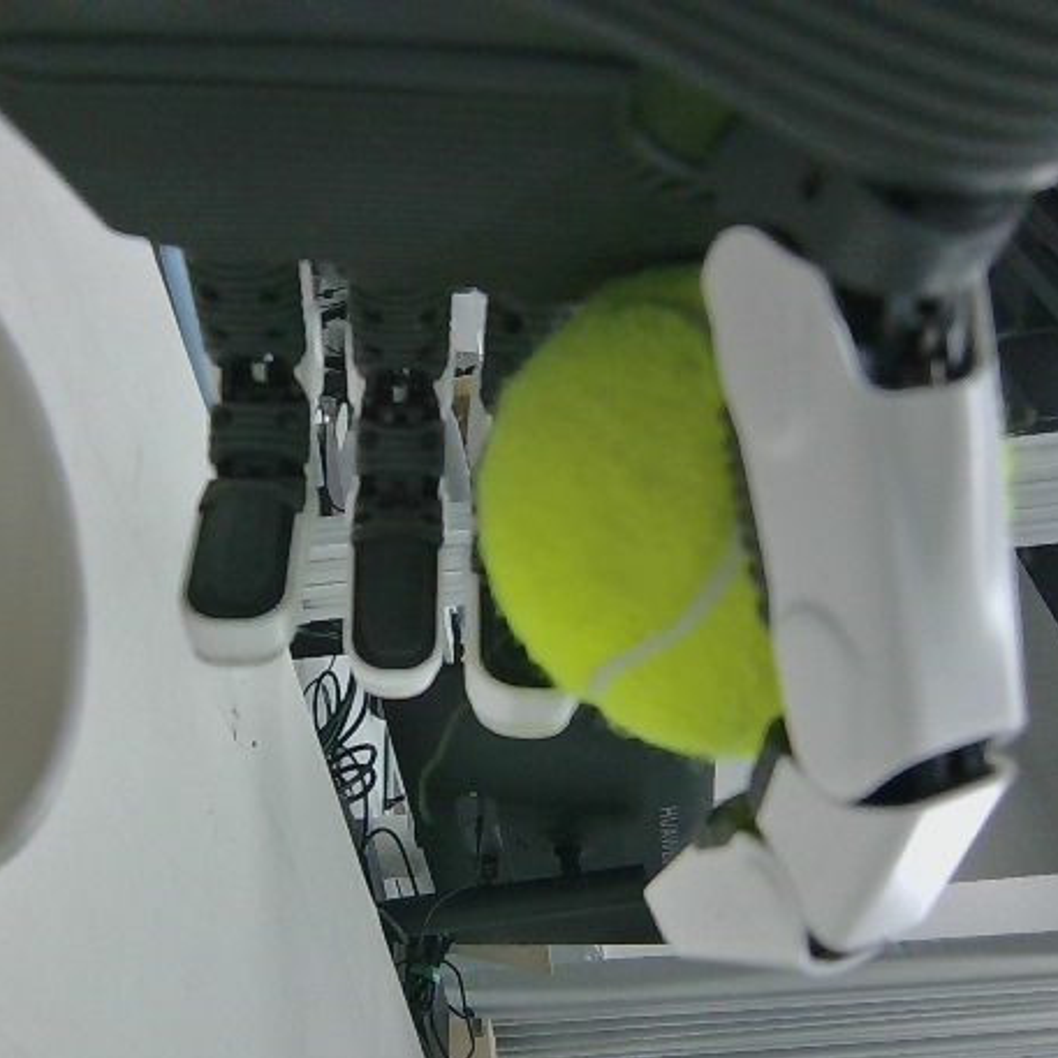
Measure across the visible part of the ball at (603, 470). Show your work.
Physical size: about 4.7 cm
Opposite edges: (577, 313), (650, 742)
Size in pixels = sqrt((650 - 577)^2 + (742 - 313)^2) = 435 px
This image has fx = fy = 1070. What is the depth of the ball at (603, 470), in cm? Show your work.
Depth = focal length * physical size / size in pixels = 1070 * 4.7 / 435 = 11.6 cm
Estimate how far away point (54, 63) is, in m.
0.08
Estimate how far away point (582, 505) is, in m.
0.11
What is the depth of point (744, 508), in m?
0.10
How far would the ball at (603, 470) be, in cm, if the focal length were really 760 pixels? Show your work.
Depth = focal length * physical size / size in pixels = 760 * 4.7 / 435 = 8.2 cm
